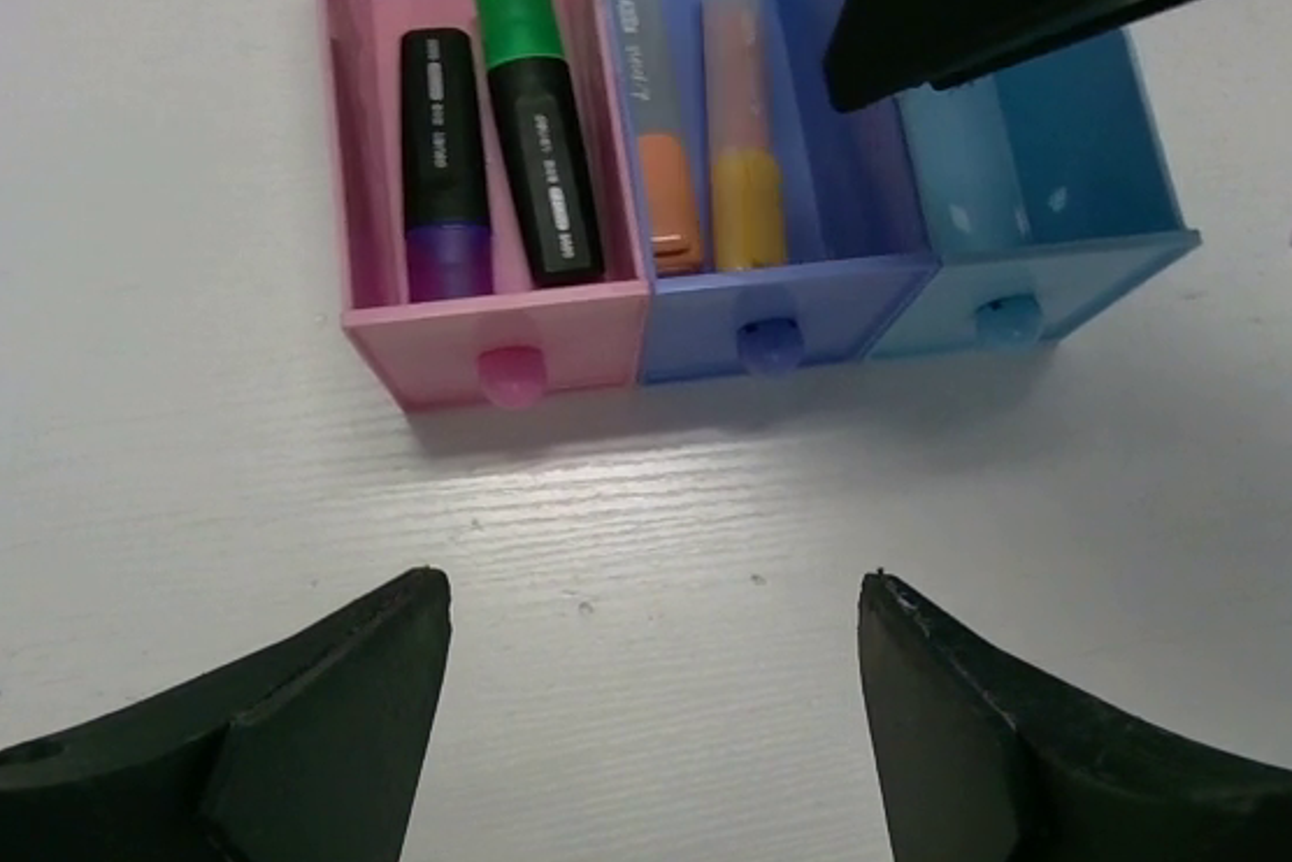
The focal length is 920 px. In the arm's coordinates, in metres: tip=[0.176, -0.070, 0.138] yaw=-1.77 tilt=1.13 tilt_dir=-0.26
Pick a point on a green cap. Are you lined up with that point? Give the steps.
Green cap: pixel (517, 10)
Spot straight below the gripper: (606, 645)
Offset right in the picture: about -0.036 m
Offset up in the picture: about 0.203 m
Picture right, in the arm's axes = (cos(yaw), sin(yaw)) = (cos(-1.77), sin(-1.77)) = (-0.198, -0.980)
Picture up, in the arm's axes = (-sin(yaw), cos(yaw)) = (0.980, -0.198)
Move = offset right * picture right + offset up * picture up = -0.036 * (-0.198, -0.980) + 0.203 * (0.980, -0.198) = (0.206, -0.005) m
Target = tip + move = (0.176, -0.070) + (0.206, -0.005) = (0.382, -0.075) m
Distance to move = sqrt(0.206^2 + (-0.005)^2) = 0.206 m
Lined up (within 0.02 m)? 0.206 >= 0.02, so no
